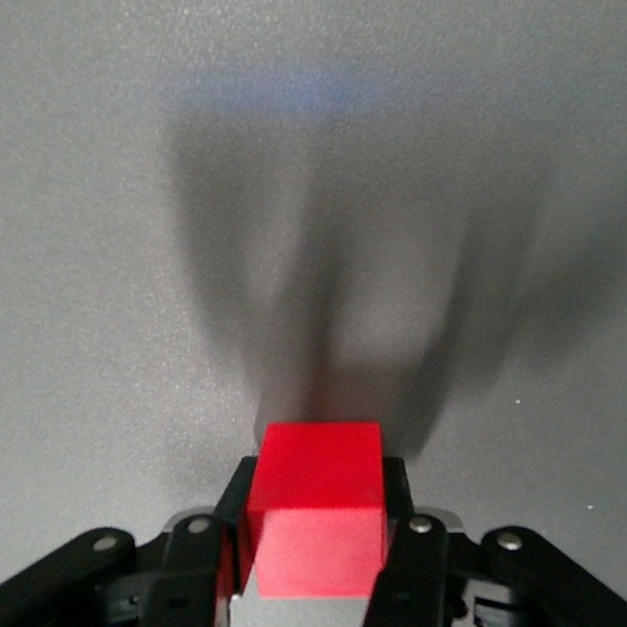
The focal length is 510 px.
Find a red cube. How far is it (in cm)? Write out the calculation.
Location: (316, 502)
Endpoints: (316, 423), (316, 596)
Size in the image = 596 − 423 = 173 px
Actual size ≈ 4.7 cm
Depth = focal length × actual size ÷ size in the image = 510 × 4.7 ÷ 173 = 13.9 cm
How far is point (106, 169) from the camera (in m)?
0.126
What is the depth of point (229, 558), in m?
0.121
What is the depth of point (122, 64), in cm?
11.6
